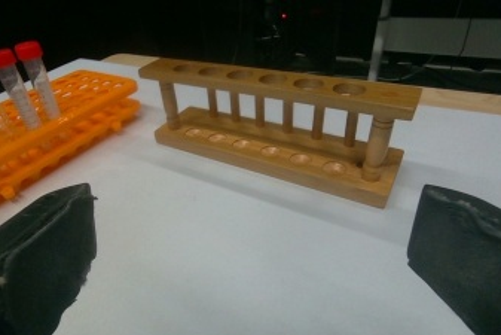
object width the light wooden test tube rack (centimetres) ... 9
